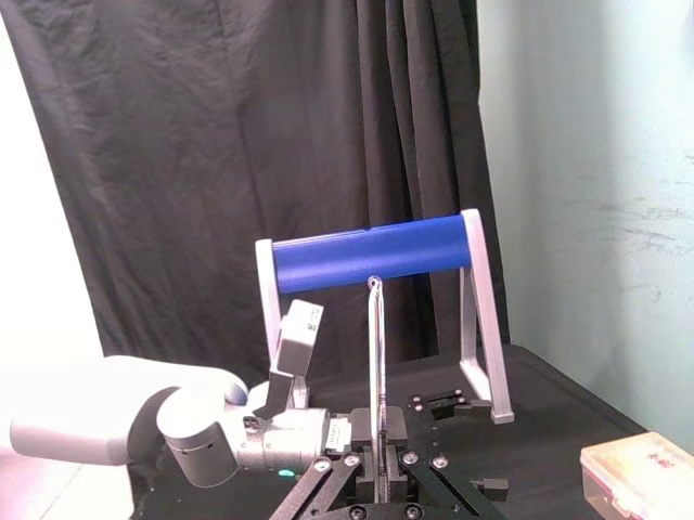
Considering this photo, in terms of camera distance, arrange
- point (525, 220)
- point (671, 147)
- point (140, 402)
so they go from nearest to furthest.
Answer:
1. point (140, 402)
2. point (671, 147)
3. point (525, 220)

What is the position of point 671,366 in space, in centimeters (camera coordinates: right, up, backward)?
(59.8, -18.7, -78.9)

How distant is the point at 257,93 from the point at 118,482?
4.348 feet

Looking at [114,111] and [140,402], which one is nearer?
[140,402]

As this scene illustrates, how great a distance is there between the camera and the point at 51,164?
1401 mm

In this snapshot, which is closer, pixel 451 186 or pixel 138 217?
pixel 451 186

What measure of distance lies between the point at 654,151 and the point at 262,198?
951 mm

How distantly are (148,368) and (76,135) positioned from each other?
49.72 inches

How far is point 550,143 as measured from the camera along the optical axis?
101.9 cm

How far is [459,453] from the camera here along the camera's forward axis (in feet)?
1.695

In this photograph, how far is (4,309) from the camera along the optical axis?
4.419 ft

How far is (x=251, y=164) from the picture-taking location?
1252 millimetres

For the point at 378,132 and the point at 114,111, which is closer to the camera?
the point at 378,132

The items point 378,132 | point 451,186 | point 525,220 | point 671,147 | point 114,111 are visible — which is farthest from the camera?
point 114,111

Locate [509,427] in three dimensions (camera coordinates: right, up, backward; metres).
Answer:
(0.205, -0.208, -0.551)

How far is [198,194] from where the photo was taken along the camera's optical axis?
1305 millimetres

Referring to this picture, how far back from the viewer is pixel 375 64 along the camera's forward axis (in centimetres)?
101.3

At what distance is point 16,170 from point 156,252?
0.513 metres

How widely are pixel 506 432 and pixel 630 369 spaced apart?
0.537 m

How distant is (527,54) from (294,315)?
1.038 m

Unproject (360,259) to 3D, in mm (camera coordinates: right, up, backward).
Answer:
(12, 10, -565)

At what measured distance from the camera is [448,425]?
0.578 m

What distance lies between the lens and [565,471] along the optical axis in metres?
0.459
